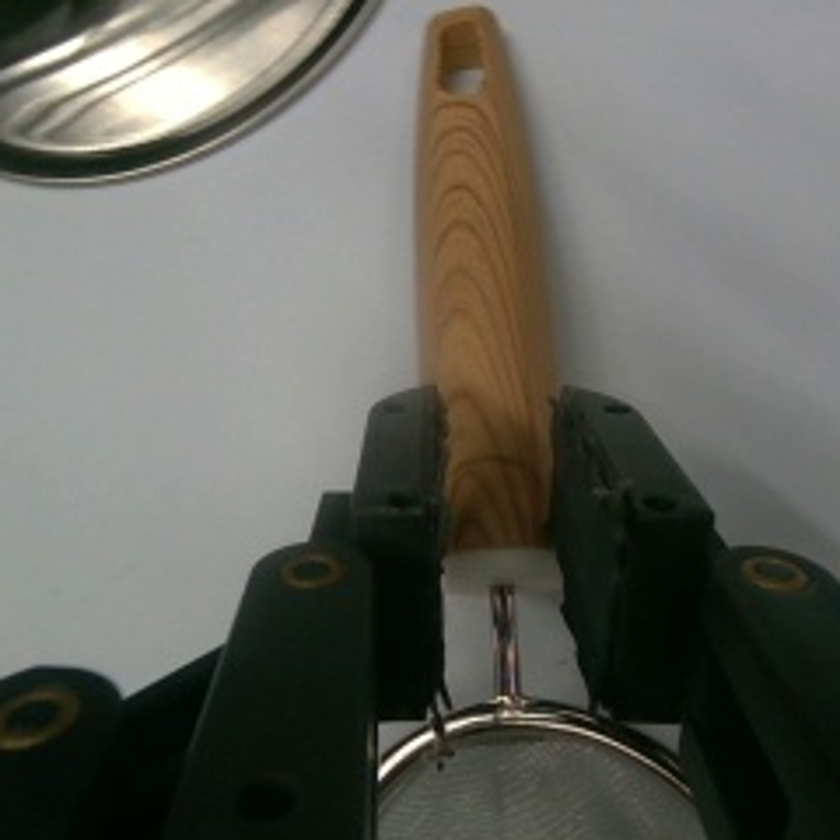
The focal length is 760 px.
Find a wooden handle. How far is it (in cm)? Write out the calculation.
Position in the image: (481, 285)
Edges: (418, 284), (540, 273)
Apparent size = √((540 - 418)² + (284 - 273)²) = 122 px
True size ≈ 2.0 cm
Depth = focal length × true size / apparent size = 760 × 2.0 / 122 = 12.5 cm
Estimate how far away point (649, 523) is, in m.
0.073
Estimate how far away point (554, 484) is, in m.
0.097
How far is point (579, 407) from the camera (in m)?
0.097
